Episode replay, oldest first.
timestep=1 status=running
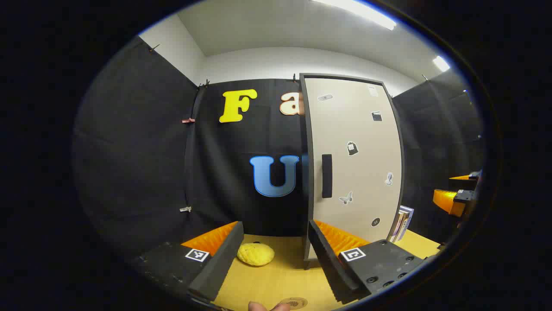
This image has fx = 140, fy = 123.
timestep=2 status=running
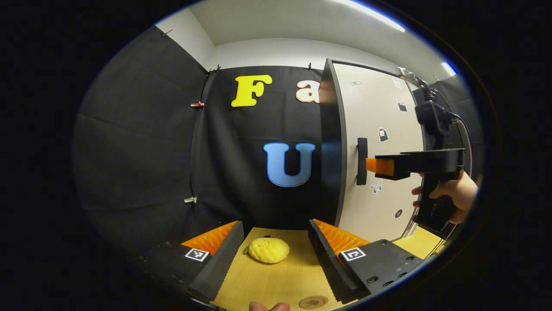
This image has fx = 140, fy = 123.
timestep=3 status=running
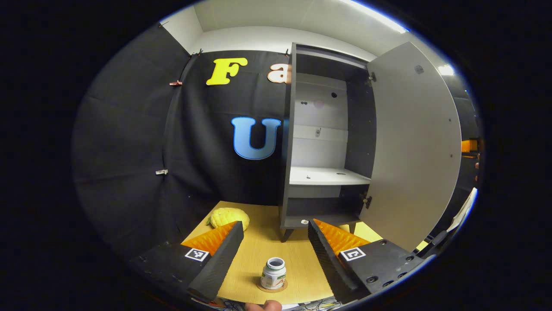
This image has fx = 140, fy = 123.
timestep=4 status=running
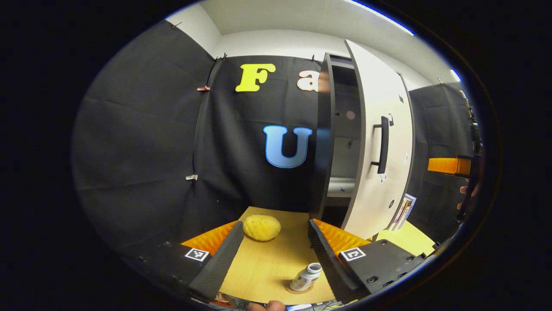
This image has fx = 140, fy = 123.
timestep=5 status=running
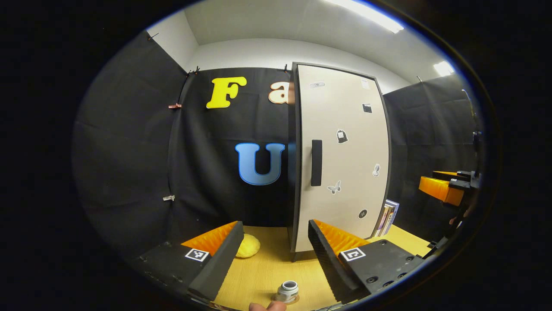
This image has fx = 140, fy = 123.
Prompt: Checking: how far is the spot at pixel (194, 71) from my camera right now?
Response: about 0.821 m

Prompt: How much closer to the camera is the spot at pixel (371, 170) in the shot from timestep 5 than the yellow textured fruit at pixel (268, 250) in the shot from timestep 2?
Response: 0.077 m

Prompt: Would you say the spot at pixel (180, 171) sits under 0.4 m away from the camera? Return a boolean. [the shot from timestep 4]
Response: false

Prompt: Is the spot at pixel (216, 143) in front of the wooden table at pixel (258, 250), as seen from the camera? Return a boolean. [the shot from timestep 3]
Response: false

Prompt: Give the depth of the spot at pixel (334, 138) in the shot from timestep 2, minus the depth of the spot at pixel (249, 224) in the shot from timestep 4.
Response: -0.148 m

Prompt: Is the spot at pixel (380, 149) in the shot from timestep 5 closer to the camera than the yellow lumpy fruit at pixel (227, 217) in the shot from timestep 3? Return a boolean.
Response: true

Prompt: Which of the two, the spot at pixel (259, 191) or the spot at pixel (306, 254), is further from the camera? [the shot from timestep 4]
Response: the spot at pixel (259, 191)

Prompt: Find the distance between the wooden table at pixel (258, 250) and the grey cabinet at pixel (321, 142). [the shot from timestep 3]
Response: about 0.697 m

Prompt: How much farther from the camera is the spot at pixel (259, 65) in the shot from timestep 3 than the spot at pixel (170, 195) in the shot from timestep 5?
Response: 0.112 m

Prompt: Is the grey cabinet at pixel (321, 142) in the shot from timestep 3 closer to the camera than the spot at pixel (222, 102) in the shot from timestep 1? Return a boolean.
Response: true

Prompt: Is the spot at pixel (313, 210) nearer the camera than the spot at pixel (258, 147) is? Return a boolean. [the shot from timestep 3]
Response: true

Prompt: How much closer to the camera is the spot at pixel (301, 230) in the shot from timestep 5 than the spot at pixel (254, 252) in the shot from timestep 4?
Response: 0.065 m

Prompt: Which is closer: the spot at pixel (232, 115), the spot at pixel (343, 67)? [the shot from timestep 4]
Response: the spot at pixel (343, 67)

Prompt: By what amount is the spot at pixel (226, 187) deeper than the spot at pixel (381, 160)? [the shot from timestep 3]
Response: about 0.487 m

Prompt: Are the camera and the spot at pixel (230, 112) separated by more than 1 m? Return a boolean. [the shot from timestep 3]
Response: false

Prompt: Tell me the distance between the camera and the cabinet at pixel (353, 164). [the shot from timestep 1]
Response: about 0.391 m

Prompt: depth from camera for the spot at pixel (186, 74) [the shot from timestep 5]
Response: about 0.786 m

